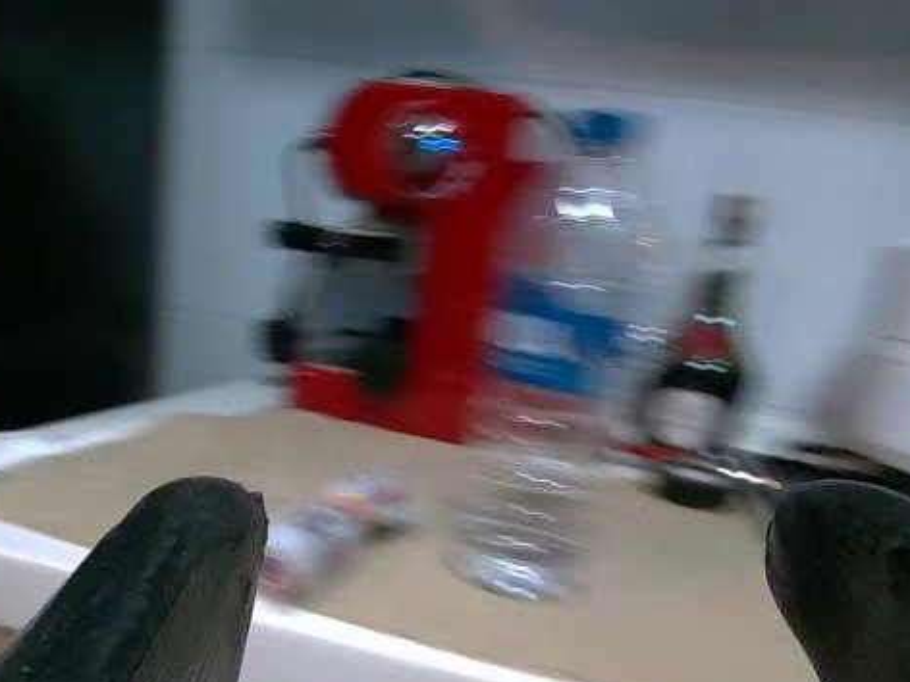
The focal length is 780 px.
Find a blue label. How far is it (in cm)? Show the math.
Position in the image: (550, 345)
Endpoints: (491, 321), (613, 352)
Apparent size = √((613 − 491)² + (352 − 321)²) = 126 px
Physical size ≈ 5.3 cm
Depth = focal length × physical size / apparent size = 780 × 5.3 / 126 = 32.8 cm
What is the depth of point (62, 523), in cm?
36.4
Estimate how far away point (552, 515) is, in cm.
35.5
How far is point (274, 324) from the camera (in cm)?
77.5
